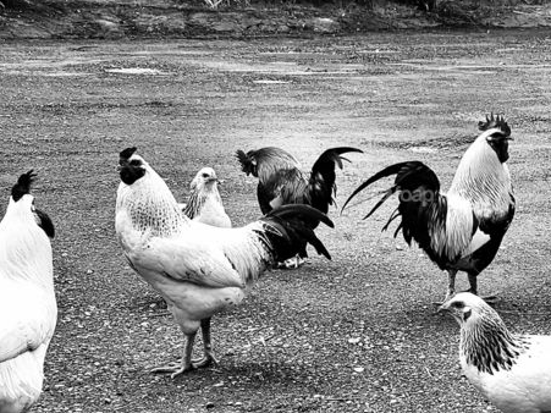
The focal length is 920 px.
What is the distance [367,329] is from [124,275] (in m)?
2.13

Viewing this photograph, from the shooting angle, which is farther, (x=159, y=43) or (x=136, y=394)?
(x=159, y=43)

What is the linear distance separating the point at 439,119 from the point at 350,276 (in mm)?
5915

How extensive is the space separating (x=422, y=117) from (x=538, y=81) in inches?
152

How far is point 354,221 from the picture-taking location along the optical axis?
8890mm

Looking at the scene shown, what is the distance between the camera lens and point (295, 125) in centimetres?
1232

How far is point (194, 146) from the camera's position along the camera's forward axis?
11369 mm

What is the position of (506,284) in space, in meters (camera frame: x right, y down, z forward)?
(1.82, 0.61, 7.10)

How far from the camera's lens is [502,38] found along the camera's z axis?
21249 mm

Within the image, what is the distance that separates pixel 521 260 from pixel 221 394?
3.25m

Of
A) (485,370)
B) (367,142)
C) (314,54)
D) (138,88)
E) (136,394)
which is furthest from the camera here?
(314,54)

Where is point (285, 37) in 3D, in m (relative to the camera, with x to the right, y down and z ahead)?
(0.25, -3.99, 21.81)

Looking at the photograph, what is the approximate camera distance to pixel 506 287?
7.02 m

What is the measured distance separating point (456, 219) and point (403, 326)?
2.81 feet

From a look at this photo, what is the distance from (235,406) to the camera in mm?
5329

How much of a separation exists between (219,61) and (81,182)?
28.0ft

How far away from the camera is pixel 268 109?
44.1ft

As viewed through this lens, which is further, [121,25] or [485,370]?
[121,25]

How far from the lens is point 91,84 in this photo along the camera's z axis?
15.4 metres

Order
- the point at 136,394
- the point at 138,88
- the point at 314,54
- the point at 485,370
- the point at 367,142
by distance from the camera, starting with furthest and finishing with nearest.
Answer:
1. the point at 314,54
2. the point at 138,88
3. the point at 367,142
4. the point at 136,394
5. the point at 485,370

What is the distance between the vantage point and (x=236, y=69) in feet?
56.2

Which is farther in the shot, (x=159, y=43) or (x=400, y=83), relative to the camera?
(x=159, y=43)

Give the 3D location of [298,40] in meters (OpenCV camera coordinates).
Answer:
(0.55, -3.80, 21.21)
